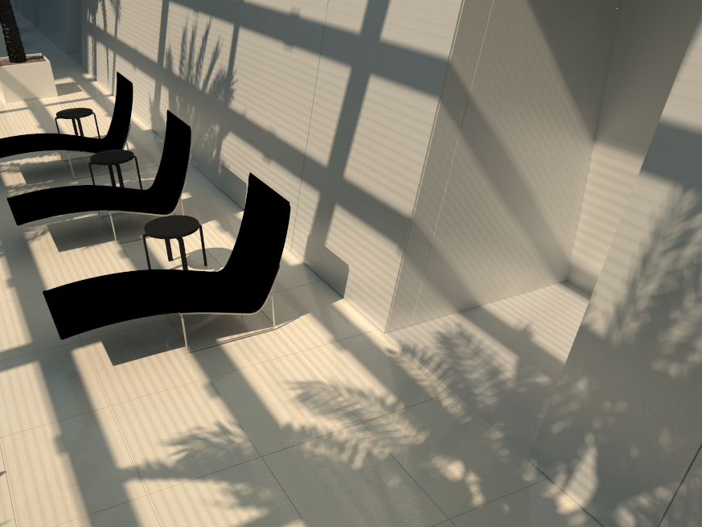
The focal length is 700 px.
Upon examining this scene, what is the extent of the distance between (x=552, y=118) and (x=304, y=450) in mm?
3520

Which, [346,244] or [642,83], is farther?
[346,244]

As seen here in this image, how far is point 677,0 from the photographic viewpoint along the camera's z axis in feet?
18.8

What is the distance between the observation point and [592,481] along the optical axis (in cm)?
427

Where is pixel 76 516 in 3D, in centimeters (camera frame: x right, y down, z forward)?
(-177, 161, 427)

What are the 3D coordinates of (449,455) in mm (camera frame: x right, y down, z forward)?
(695, 1336, 4796)

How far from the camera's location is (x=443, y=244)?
246 inches

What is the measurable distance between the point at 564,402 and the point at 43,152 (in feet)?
31.8

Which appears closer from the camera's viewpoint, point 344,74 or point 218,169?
point 344,74

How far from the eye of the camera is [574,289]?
7062 mm

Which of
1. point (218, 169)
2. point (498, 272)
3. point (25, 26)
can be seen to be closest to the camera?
point (498, 272)

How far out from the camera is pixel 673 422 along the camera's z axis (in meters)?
3.82

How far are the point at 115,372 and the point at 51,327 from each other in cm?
113

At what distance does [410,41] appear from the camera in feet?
19.7

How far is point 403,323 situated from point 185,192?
4.52 metres

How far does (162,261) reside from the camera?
25.4 ft

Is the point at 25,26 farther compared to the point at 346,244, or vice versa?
the point at 25,26

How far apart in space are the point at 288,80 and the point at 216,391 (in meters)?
3.78

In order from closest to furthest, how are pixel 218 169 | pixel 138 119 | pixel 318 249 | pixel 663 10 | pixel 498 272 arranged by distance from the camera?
1. pixel 663 10
2. pixel 498 272
3. pixel 318 249
4. pixel 218 169
5. pixel 138 119

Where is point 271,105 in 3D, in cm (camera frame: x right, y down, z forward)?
(-89, -172, 830)

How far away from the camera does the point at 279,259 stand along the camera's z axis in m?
6.15

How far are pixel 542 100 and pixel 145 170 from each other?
248 inches

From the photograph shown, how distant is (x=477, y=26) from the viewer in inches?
221
